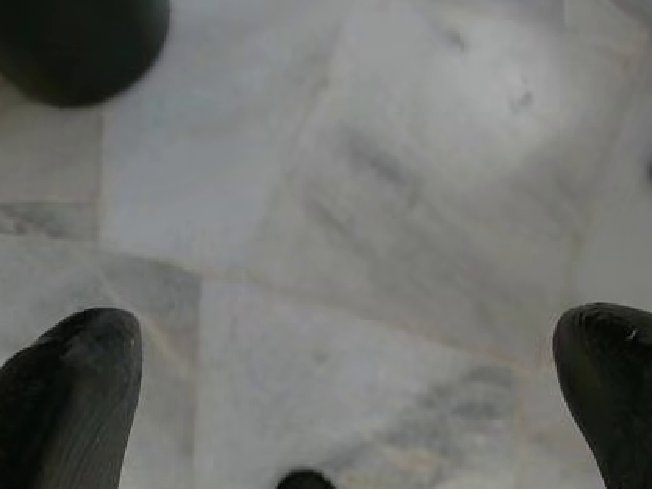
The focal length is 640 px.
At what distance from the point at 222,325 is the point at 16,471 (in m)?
0.630

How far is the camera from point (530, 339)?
658mm

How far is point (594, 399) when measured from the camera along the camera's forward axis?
0.094m

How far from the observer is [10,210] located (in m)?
0.735

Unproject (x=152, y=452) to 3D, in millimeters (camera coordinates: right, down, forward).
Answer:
(-183, 220, 647)

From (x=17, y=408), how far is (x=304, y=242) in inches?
24.82

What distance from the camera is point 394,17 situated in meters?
0.745

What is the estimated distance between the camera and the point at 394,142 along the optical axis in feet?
2.344

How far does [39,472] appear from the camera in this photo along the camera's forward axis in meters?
0.057

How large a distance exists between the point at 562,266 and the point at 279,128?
33.4 centimetres

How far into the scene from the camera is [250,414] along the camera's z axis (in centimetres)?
65.1

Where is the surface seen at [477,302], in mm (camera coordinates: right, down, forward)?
(154, 60, 670)

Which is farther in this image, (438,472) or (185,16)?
(185,16)

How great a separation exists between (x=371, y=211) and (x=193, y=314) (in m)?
0.223

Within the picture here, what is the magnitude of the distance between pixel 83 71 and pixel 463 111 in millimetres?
423

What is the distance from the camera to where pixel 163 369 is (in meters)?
0.669

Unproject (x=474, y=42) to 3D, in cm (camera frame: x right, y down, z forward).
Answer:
(16.2, -22.2, 73.7)

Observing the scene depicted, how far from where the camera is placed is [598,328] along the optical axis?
0.303 feet

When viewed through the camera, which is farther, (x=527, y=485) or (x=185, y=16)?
(x=185, y=16)

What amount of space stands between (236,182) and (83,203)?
0.186m
